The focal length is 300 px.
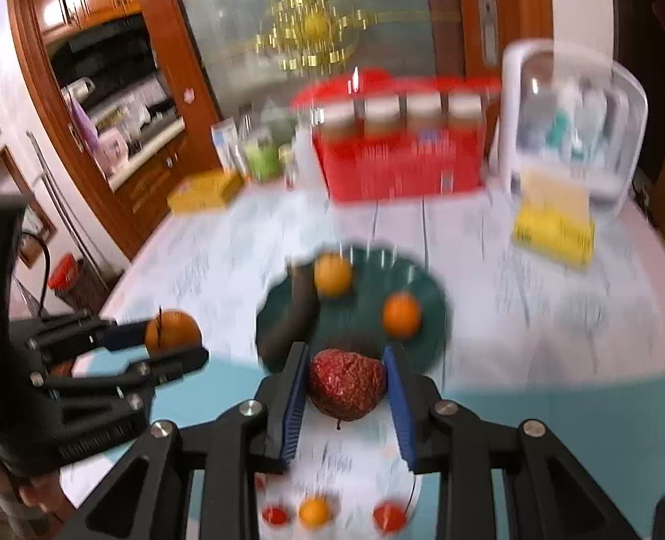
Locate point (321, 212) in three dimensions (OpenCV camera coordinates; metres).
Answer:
(-0.020, -0.108, 0.558)

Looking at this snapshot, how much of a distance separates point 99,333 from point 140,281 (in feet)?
1.592

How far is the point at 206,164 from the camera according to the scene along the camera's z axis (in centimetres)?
78.9

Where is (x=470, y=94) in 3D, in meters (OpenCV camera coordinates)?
(0.214, -0.278, 0.376)

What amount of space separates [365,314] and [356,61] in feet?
1.715

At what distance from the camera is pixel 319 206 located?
1.884 ft

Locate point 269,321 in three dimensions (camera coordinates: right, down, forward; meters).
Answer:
(-0.084, 0.068, 0.387)

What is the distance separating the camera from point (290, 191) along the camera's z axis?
635 mm

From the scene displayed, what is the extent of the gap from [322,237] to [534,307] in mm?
353

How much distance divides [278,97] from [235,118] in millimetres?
132

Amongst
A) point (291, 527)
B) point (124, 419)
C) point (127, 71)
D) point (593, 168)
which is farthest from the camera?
point (127, 71)

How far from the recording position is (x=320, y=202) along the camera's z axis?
581mm

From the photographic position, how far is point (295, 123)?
1.881 feet

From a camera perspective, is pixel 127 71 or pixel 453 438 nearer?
pixel 453 438

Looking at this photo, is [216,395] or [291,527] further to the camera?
[216,395]

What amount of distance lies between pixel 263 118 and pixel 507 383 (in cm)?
65.3

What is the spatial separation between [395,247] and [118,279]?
161.3cm

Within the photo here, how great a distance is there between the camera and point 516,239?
389 mm

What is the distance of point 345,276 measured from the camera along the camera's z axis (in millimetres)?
390

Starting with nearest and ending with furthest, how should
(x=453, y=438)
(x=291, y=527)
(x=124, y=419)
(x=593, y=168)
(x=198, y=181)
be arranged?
(x=453, y=438) < (x=124, y=419) < (x=291, y=527) < (x=593, y=168) < (x=198, y=181)

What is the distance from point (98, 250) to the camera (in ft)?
4.270

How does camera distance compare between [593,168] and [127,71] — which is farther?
[127,71]

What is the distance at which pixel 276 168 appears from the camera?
65.6 cm
